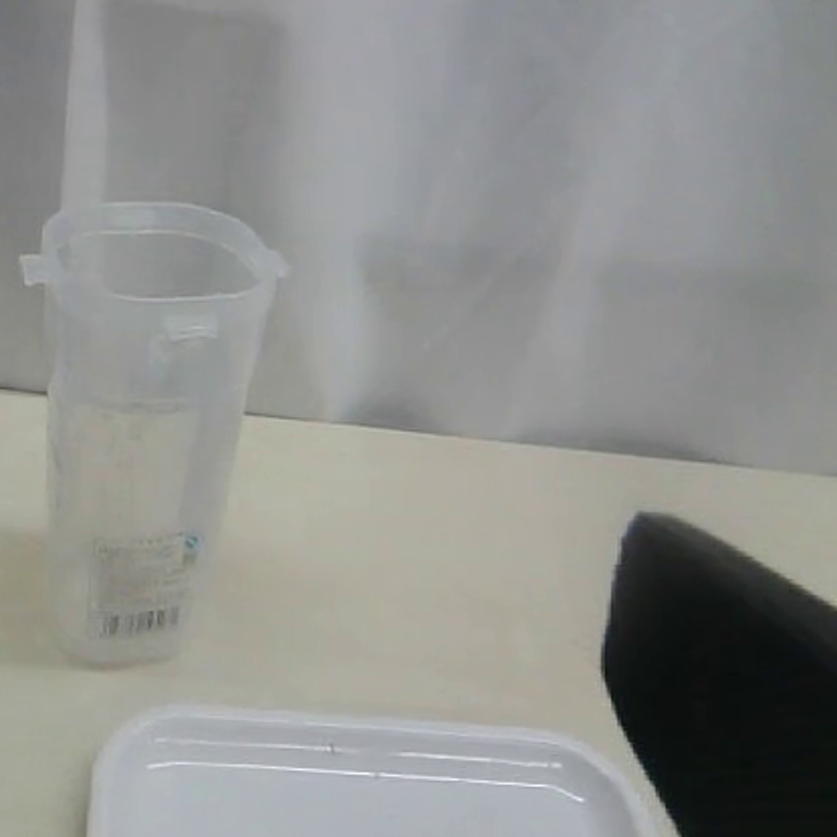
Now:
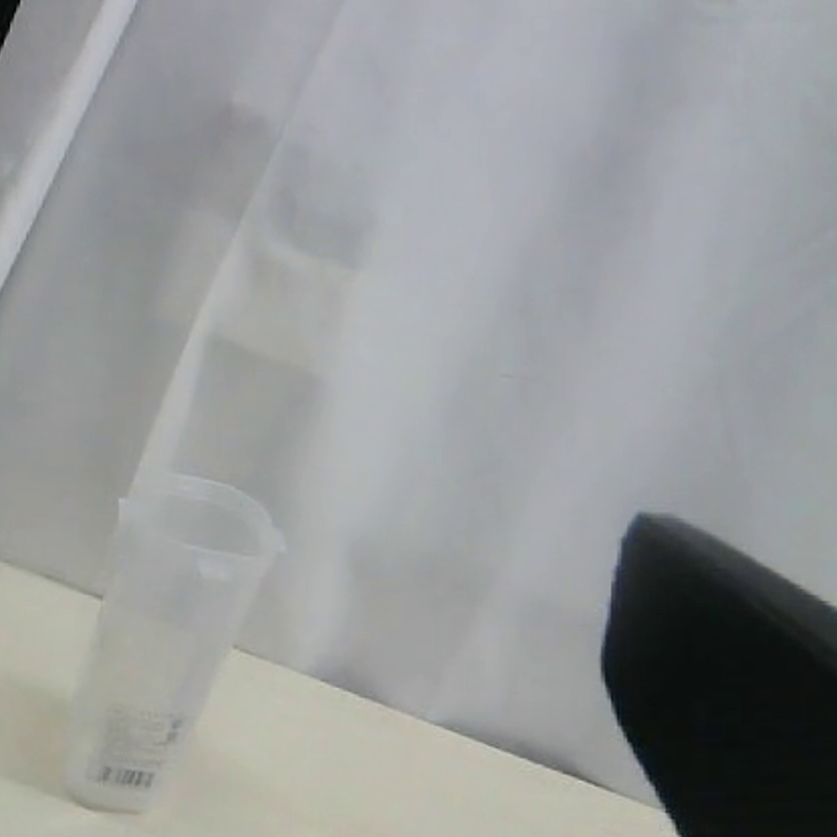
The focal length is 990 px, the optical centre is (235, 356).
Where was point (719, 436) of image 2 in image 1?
out of view
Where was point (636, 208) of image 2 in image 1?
out of view
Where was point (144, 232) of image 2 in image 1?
out of view
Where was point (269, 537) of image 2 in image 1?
[261, 256]
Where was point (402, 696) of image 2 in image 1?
[463, 421]
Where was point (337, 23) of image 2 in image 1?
out of view
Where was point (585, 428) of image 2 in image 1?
[664, 5]
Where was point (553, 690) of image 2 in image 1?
[650, 368]
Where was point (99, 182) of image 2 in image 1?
out of view
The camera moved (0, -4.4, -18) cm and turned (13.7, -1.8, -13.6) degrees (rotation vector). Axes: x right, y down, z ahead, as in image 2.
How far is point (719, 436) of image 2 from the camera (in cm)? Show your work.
Match in image 1: out of view, so can't triangulate
Depth: about 63.6 cm
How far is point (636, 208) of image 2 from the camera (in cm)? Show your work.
Match in image 1: out of view, so can't triangulate
Depth: about 60.3 cm
